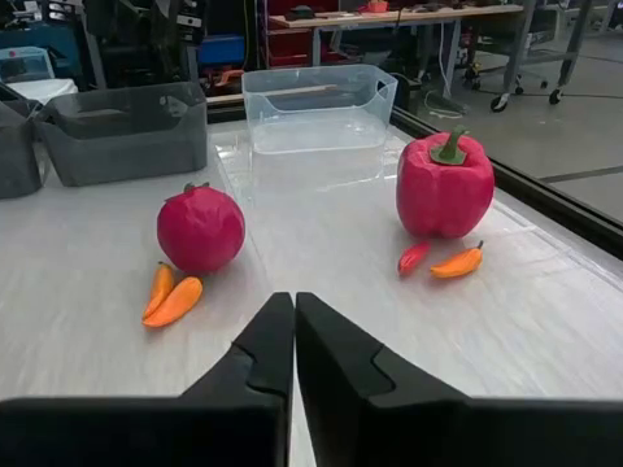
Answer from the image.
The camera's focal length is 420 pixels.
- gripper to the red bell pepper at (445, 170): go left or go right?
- I'm going with right.
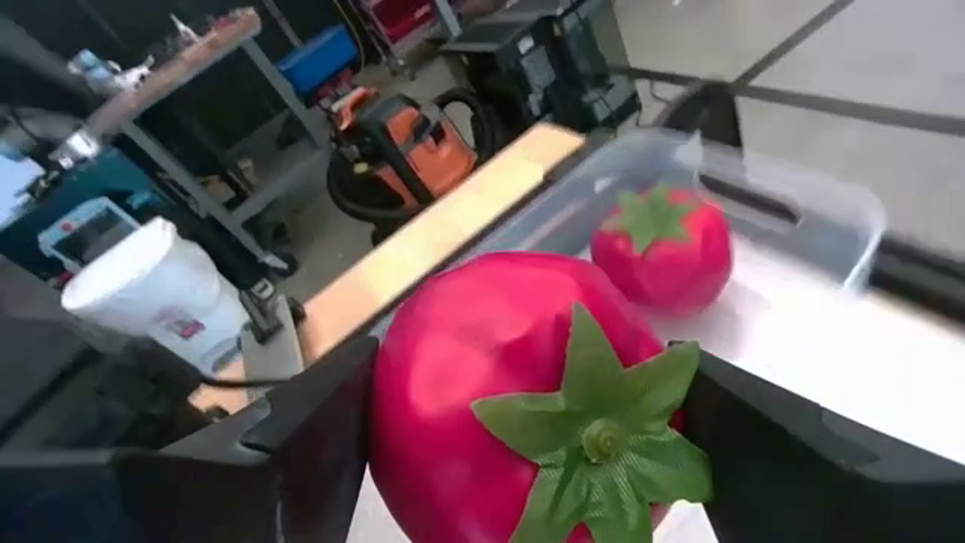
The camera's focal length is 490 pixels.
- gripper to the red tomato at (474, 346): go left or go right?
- I'm going with left.
